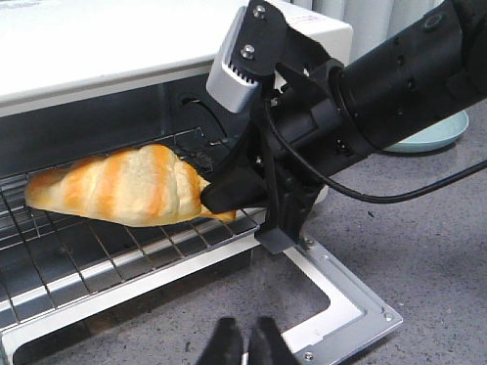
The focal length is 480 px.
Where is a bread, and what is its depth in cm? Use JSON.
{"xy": [134, 188], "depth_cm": 33.3}
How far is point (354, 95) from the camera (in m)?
0.268
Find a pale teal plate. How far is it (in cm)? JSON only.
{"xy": [438, 136], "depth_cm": 63.0}
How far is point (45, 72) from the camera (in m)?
0.288
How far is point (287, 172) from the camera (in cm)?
29.1
